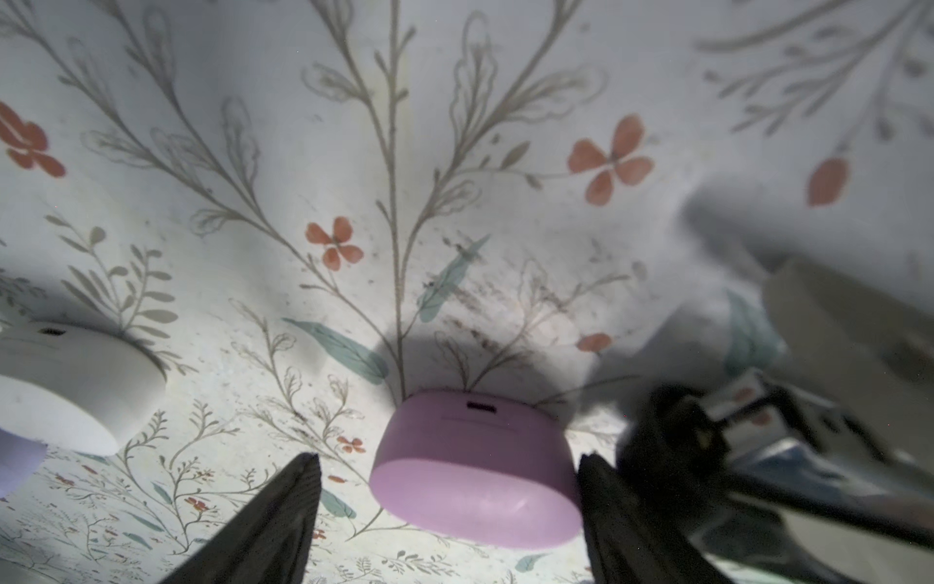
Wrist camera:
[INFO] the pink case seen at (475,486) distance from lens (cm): 8.3
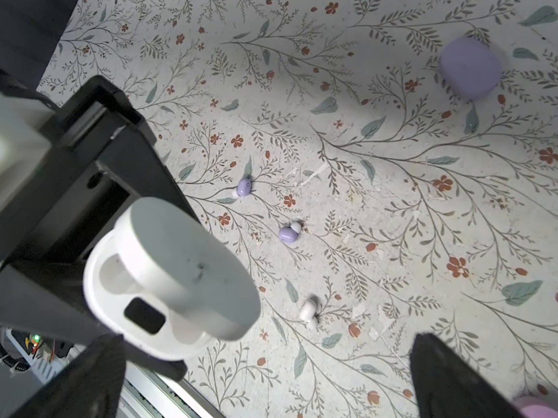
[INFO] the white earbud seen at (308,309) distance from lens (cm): 33.6
